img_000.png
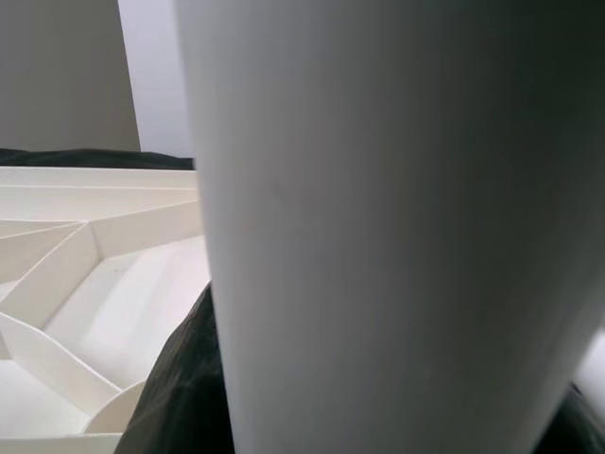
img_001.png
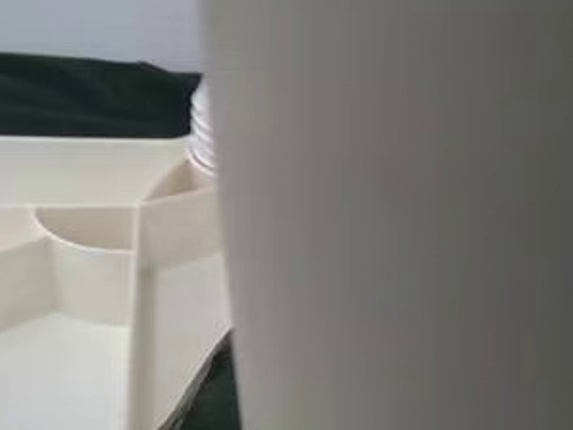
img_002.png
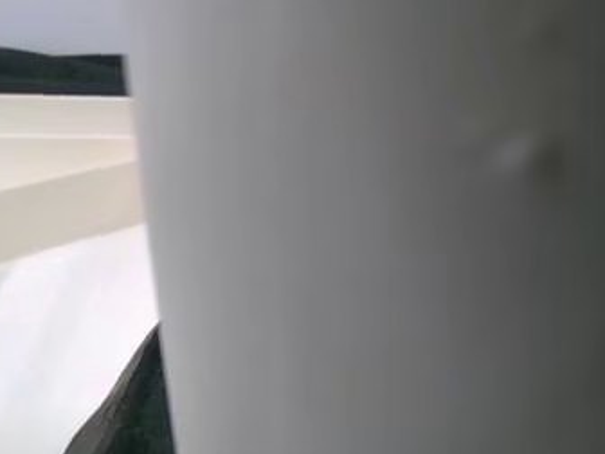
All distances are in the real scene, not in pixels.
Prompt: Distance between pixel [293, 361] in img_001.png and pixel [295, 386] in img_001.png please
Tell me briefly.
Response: Just about 2 millimetres.

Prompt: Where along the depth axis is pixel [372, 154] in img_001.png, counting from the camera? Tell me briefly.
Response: About 57 millimetres from the camera.

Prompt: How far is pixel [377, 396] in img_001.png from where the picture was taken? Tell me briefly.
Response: It's 60 millimetres away.

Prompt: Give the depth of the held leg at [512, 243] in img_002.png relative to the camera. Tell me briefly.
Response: Around 49 millimetres.

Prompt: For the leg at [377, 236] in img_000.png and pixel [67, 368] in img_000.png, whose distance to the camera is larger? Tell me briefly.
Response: Probably pixel [67, 368] in img_000.png.

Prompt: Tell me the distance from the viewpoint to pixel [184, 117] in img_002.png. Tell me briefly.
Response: That's 64 millimetres.

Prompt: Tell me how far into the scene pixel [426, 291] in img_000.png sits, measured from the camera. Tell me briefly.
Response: 55 millimetres, roughly.

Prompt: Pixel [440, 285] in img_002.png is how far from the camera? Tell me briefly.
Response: About 52 millimetres from the camera.

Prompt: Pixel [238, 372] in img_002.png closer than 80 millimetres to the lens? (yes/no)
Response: yes

